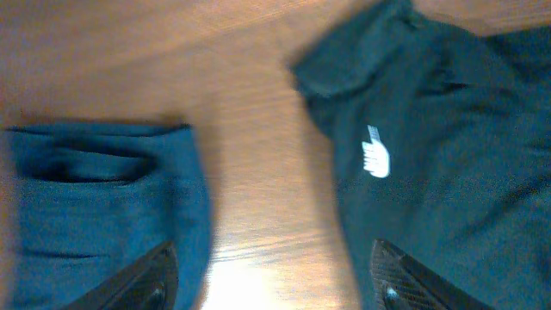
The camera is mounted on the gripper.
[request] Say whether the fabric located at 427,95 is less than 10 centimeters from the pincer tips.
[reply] no
